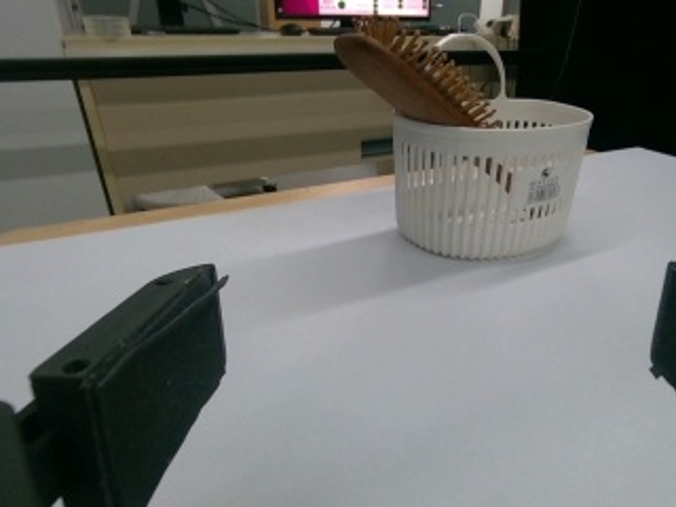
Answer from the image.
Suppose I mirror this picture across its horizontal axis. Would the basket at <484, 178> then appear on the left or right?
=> Right
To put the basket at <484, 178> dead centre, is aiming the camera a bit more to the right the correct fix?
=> Yes
